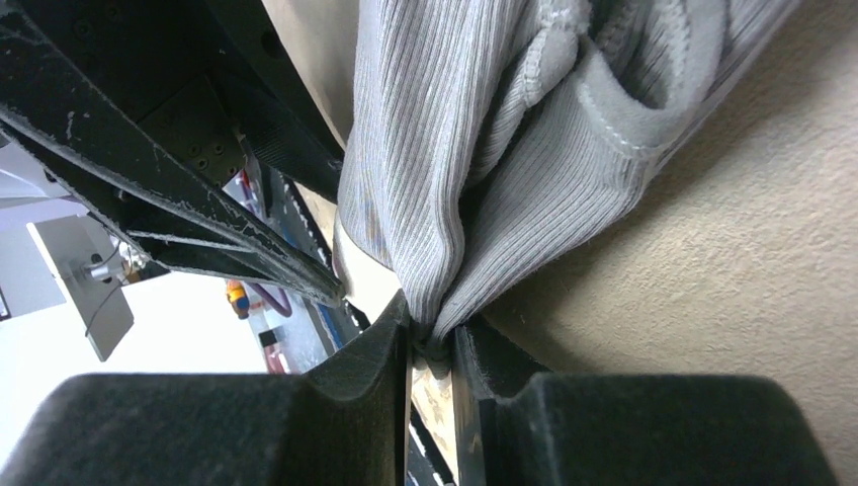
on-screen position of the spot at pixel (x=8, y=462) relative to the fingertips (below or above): below
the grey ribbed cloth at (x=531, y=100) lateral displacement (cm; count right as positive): 1.8
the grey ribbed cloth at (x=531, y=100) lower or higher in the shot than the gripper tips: higher
